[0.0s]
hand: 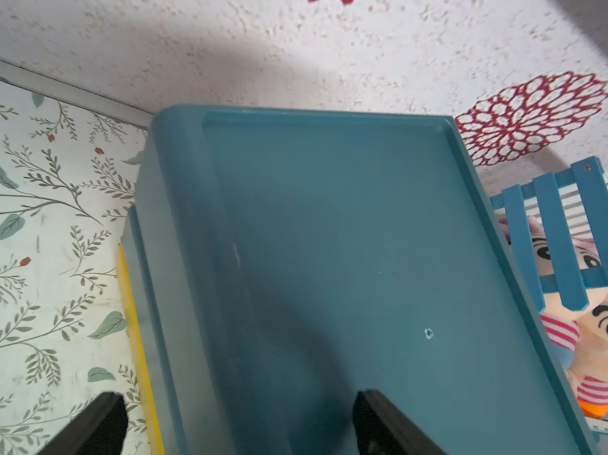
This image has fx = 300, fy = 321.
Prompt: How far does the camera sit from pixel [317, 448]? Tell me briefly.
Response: Pixel [317, 448] has a depth from the camera of 3.7 inches.

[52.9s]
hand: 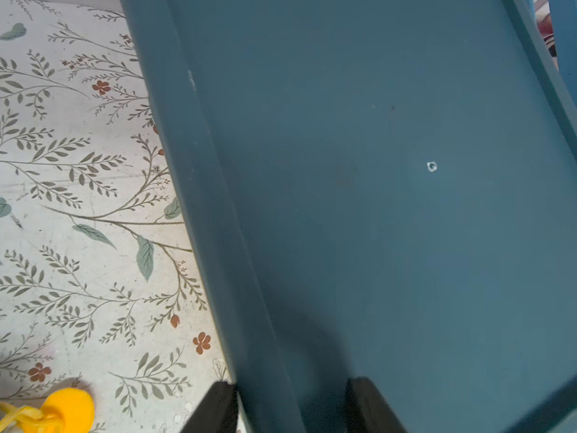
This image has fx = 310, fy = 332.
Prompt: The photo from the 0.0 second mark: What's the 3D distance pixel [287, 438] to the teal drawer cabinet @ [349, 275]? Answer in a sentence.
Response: The real-world distance between pixel [287, 438] and the teal drawer cabinet @ [349, 275] is approximately 2.4 inches.

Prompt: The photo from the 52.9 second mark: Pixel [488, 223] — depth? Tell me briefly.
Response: The camera is separated from pixel [488, 223] by 4.9 inches.

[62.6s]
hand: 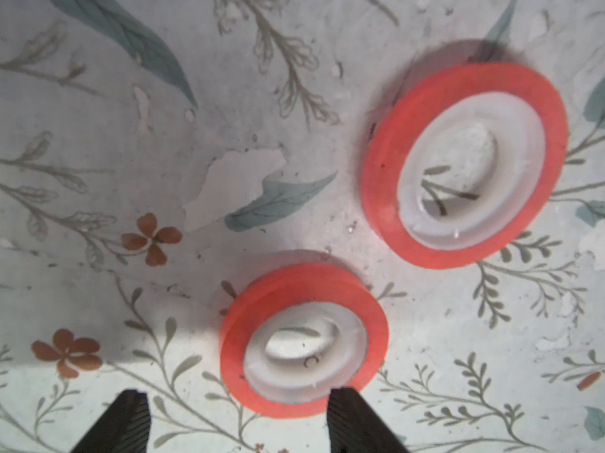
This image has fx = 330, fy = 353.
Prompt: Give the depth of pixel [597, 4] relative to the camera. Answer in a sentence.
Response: From where the picture was taken, pixel [597, 4] is about 3.6 inches away.

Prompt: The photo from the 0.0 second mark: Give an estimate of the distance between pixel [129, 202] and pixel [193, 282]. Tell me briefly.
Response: The straight-line distance between pixel [129, 202] and pixel [193, 282] is 9.6 inches.

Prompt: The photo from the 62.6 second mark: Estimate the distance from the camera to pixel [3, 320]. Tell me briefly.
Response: In camera coordinates, pixel [3, 320] has a depth of 3.3 inches.

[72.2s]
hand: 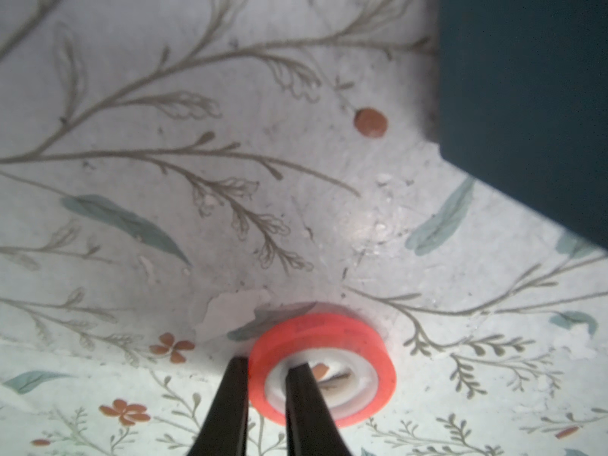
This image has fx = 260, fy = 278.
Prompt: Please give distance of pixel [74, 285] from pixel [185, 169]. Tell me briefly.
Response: Between pixel [74, 285] and pixel [185, 169], the distance is 2.0 inches.

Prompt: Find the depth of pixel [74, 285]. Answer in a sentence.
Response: The distance from the camera to pixel [74, 285] comes out to 2.7 inches.

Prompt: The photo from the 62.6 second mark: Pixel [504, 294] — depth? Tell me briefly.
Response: The distance between the lens and pixel [504, 294] is 4.9 inches.

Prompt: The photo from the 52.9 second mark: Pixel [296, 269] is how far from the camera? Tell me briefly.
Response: The z-distance from the camera to pixel [296, 269] is 3.9 inches.

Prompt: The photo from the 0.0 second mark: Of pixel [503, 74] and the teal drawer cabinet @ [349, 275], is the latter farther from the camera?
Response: no

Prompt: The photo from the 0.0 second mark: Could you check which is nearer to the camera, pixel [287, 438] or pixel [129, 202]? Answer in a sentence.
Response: Of pixel [287, 438] and pixel [129, 202], the one in front from the camera's view is pixel [287, 438].

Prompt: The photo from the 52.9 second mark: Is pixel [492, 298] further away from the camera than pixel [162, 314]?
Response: no

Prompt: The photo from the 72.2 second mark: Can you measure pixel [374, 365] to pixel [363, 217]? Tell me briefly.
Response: The Euclidean distance from pixel [374, 365] to pixel [363, 217] measures 2.0 inches.

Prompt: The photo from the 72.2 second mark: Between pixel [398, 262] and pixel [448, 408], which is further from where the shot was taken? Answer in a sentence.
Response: Between pixel [448, 408] and pixel [398, 262], the greater distance from the camera belongs to pixel [448, 408].

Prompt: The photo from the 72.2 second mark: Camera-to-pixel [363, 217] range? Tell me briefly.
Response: Pixel [363, 217] lies at roughly 2.7 inches from the camera.

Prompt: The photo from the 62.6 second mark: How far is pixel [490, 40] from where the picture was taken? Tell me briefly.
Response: The scene depth at pixel [490, 40] is 3.4 inches.

